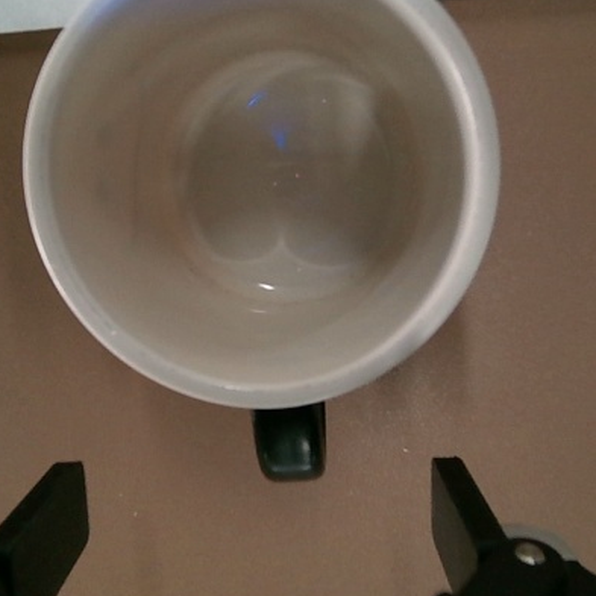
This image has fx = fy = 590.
Input: How much more must the gripper move forward for its fingers to be level with the cup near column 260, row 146 (centimetres)? Digits only.
Output: 4.4
Input: What is the two-direction offset between the gripper axis and the cup (centimetres)?
Output: left by 0.2 and up by 9.1
